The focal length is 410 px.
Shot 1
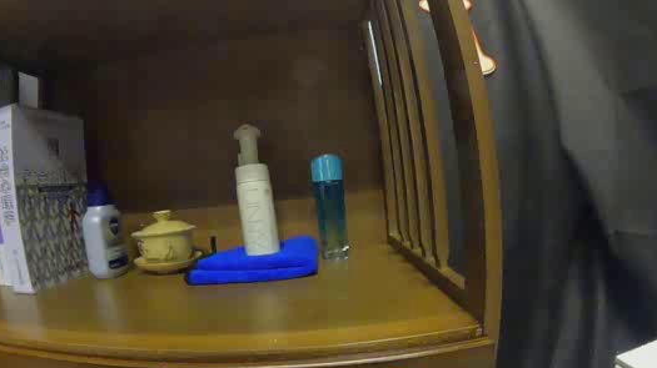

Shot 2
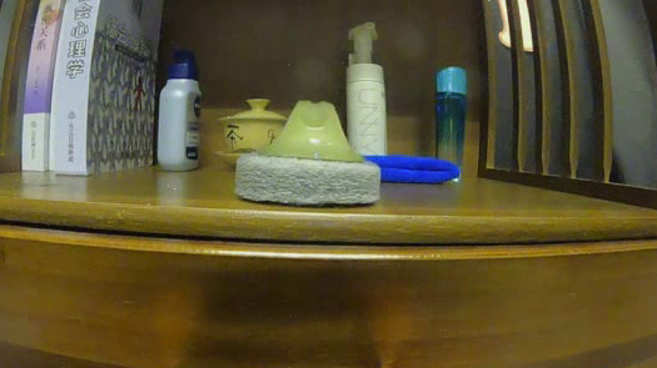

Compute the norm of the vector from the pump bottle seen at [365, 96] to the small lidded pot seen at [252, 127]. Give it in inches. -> approximately 5.2 inches
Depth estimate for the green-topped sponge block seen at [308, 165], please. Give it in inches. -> approximately 7.4 inches
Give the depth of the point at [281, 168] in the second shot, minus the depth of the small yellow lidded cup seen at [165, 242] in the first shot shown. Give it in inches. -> -10.4 inches
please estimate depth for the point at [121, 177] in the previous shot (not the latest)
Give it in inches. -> approximately 22.6 inches
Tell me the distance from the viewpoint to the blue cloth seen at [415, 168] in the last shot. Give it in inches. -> approximately 14.4 inches
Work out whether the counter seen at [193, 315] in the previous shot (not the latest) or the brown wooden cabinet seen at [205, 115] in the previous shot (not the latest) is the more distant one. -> the brown wooden cabinet
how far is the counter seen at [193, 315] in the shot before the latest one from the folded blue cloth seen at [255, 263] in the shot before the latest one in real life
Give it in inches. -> approximately 4.8 inches
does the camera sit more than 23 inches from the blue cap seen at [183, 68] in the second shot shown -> no
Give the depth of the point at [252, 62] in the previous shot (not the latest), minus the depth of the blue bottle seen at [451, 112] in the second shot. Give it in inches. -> 5.7 inches
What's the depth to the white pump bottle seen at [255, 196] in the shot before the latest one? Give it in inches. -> approximately 19.5 inches
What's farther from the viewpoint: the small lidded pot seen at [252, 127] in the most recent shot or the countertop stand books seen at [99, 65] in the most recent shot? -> the small lidded pot
